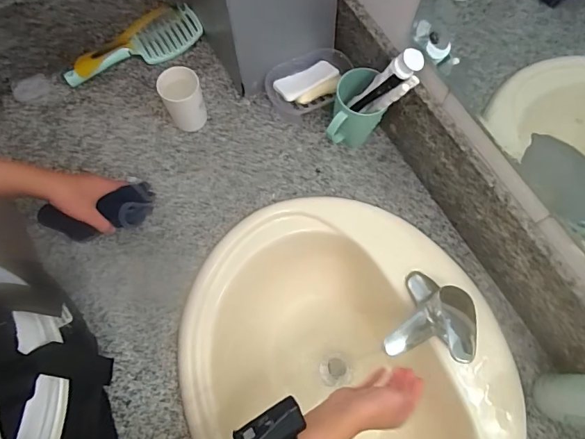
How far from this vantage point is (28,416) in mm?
387

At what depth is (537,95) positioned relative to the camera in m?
0.762

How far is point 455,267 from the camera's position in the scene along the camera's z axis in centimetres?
65.2

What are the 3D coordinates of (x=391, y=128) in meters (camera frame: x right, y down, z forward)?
(0.166, -0.152, 0.706)

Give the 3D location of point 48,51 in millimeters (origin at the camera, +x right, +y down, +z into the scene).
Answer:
(-410, -282, 719)

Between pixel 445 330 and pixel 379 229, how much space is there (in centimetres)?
18.1

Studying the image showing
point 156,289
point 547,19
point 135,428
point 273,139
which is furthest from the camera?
point 547,19

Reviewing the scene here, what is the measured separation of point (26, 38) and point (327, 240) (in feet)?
1.896

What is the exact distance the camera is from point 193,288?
642 millimetres

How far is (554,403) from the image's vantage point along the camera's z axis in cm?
55.1

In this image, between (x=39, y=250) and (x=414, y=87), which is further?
(x=39, y=250)

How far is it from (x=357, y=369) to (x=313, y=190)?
312 mm

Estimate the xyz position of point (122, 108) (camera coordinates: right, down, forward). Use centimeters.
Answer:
(-29.4, -19.2, 73.9)

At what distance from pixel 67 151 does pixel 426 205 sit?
0.604 metres

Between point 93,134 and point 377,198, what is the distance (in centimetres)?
48.9

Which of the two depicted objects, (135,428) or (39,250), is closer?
(135,428)

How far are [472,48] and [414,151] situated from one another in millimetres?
283

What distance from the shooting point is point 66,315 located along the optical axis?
468 millimetres

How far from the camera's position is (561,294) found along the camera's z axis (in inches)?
20.59

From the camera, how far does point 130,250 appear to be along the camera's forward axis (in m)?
0.665

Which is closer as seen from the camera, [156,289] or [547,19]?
[156,289]

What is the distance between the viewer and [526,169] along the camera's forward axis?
0.494 m

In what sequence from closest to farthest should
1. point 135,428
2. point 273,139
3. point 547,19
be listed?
point 135,428
point 273,139
point 547,19
